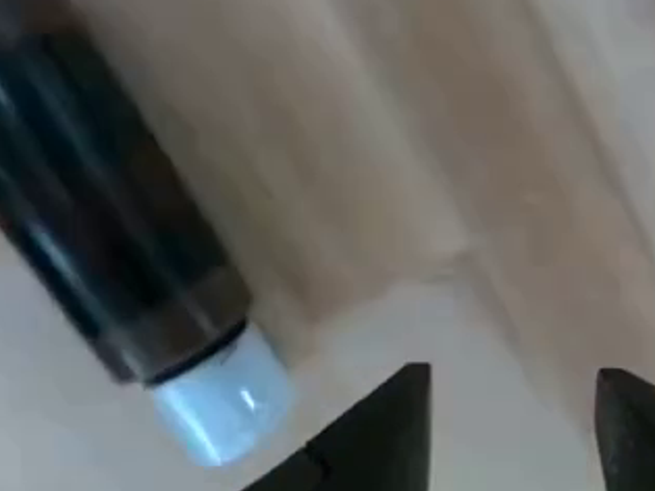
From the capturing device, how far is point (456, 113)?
14.2cm

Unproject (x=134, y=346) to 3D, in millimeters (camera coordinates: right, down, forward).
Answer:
(-37, 20, 139)

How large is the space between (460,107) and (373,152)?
2.1 cm

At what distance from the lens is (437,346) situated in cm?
16.0

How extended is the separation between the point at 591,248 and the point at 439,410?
0.056 meters

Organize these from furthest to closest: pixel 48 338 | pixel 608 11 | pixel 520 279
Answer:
pixel 48 338 → pixel 520 279 → pixel 608 11

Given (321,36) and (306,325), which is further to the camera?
(306,325)

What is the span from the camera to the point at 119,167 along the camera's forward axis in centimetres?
13.7

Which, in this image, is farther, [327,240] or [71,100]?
[327,240]

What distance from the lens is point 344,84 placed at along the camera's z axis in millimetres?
146

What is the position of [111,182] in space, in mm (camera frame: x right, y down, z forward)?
(-39, -12, 136)

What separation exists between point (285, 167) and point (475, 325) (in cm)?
5.6

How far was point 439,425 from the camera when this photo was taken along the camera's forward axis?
0.549 ft

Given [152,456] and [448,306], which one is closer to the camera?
[448,306]

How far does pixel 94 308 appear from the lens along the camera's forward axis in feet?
0.452

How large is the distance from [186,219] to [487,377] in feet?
0.256

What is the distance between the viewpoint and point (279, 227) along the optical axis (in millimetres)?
159

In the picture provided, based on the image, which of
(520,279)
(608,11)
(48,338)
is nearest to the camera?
(608,11)

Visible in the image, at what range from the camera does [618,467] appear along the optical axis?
0.280ft

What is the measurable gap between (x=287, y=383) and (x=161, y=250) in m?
0.046

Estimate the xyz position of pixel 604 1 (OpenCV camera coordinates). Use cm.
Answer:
(5.5, -4.9, 12.9)

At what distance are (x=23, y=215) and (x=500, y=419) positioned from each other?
0.112 meters

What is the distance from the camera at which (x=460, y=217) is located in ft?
0.489
